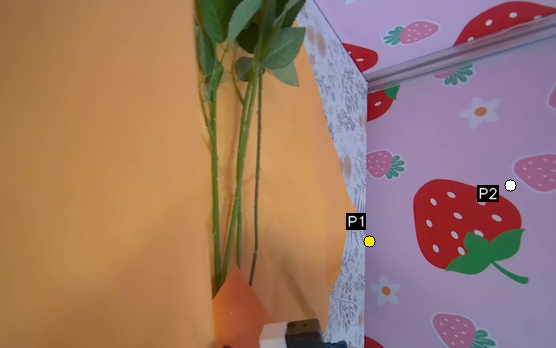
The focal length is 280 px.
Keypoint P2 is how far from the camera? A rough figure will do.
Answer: about 64 cm
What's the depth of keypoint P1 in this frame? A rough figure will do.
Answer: about 74 cm
